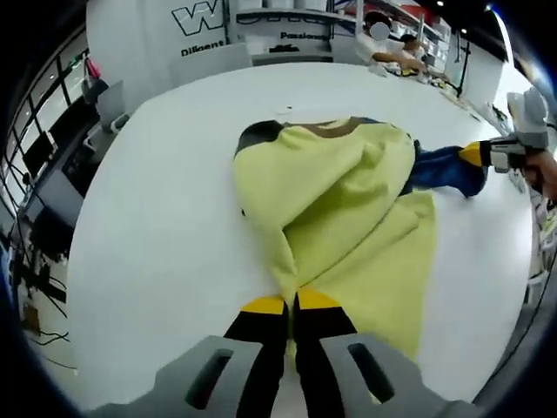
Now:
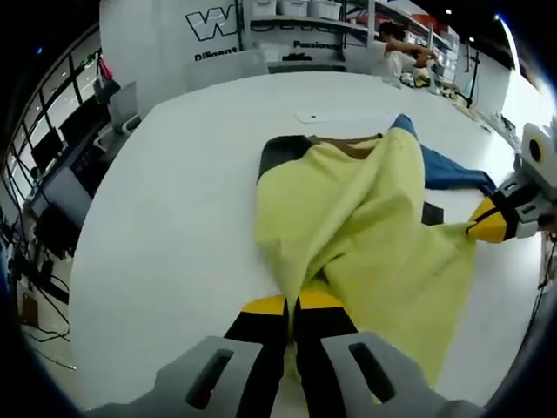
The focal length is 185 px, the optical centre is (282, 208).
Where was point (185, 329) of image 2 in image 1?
[169, 308]
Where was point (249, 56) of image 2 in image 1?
[233, 49]
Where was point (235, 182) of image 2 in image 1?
[214, 171]
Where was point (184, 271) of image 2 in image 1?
[168, 254]
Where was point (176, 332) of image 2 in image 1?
[161, 311]
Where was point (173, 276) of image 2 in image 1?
[158, 260]
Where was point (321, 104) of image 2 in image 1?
[301, 94]
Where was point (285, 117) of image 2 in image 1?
[264, 109]
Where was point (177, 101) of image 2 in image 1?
[163, 97]
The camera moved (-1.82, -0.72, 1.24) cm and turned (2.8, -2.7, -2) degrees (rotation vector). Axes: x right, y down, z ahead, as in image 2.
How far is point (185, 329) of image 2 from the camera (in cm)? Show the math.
In image 1: (169, 308)
Lens distortion: too large to triangulate
Depth ≈ 11.0 cm
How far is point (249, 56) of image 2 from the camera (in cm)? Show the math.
In image 1: (233, 49)
Lens distortion: too large to triangulate
Depth ≈ 71.7 cm
